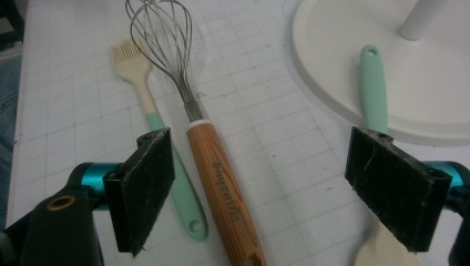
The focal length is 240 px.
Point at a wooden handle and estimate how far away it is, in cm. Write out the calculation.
Pixel: (222, 183)
Edges: (209, 201), (240, 189)
Span in pixels = √((240 - 209)² + (201 - 189)²) = 33 px
Physical span ≈ 2.1 cm
Distance from the camera = focal length · physical span / span in pixels = 240 · 2.1 / 33 = 15.3 cm
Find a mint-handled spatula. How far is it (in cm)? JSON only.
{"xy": [373, 93], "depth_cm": 17.6}
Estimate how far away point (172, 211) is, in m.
0.17
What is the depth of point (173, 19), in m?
0.26
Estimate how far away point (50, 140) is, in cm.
20.2
